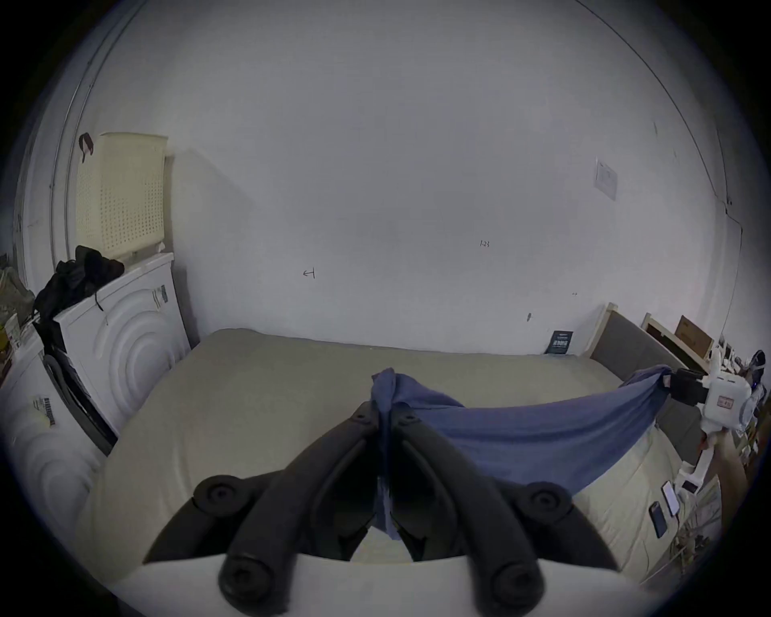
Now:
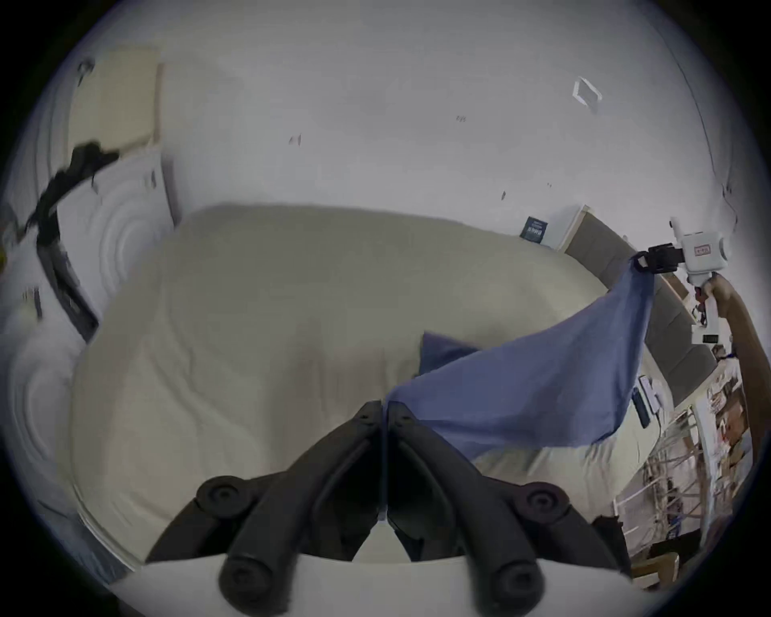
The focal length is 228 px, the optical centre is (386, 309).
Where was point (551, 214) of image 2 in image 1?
[576, 321]
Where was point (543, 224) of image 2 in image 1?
[569, 334]
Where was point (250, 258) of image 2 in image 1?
[265, 426]
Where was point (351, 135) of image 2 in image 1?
[369, 271]
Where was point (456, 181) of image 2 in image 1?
[480, 312]
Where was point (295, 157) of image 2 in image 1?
[311, 291]
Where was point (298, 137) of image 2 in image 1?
[314, 271]
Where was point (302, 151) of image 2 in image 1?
[319, 286]
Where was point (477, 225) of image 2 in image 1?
[502, 351]
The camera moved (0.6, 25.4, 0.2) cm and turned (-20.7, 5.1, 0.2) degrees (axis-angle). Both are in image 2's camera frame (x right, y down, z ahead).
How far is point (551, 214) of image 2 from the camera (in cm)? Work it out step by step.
Match in image 1: (576, 321)
Lens distortion: too large to triangulate
Estimated depth ~ 102.0 cm
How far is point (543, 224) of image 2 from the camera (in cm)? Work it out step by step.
Match in image 1: (569, 334)
Lens distortion: too large to triangulate
Estimated depth ~ 107.0 cm
